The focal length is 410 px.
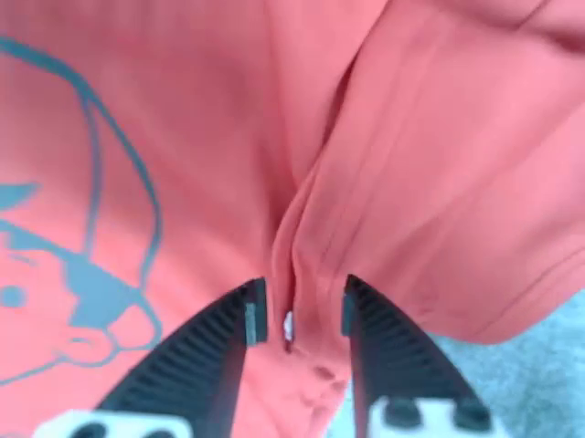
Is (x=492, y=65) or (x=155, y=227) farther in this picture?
(x=155, y=227)

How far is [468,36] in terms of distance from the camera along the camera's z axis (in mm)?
109

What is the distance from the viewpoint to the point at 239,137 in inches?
4.82

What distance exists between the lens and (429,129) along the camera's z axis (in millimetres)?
118

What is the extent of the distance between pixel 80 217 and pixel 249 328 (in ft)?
0.221

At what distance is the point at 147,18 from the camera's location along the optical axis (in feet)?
0.356

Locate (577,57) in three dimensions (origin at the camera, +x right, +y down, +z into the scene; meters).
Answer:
(0.077, -0.044, 0.110)

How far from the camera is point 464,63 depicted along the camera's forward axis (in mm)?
111

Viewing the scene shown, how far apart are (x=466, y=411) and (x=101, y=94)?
4.63 inches

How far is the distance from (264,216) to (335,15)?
62 mm

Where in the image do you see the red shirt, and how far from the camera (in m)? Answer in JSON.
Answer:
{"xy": [430, 163], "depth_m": 0.122}

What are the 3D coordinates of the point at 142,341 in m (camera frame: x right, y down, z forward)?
(-0.057, 0.047, 0.159)

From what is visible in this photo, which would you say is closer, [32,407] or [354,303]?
[354,303]

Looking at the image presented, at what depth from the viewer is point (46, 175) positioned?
0.129 meters

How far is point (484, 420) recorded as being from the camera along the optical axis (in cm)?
7.4

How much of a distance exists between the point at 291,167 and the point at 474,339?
99 millimetres

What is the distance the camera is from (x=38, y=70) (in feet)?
0.373

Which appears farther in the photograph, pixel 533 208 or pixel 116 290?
pixel 116 290
